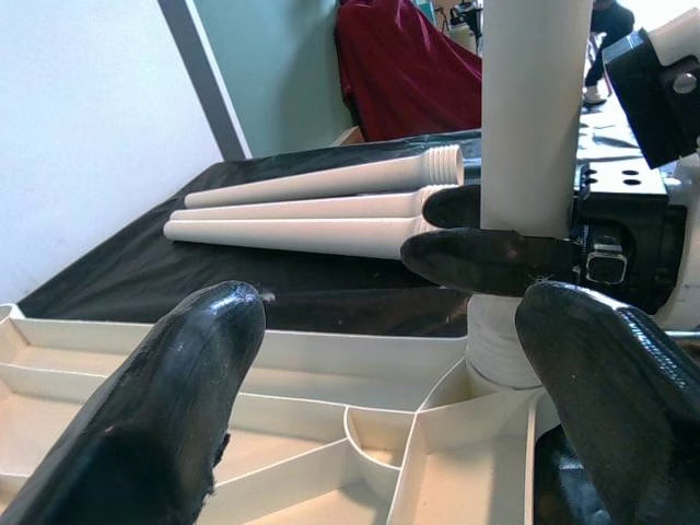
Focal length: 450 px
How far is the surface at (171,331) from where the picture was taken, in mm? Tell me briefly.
Approximately 72 millimeters.
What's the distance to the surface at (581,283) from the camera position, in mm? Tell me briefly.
It's about 157 millimeters away.
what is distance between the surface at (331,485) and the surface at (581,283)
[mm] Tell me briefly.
About 160 millimeters.
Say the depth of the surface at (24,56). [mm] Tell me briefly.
About 579 millimeters.
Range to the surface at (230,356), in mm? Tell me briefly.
Its depth is about 83 millimeters.
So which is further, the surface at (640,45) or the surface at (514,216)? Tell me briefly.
I think the surface at (514,216).
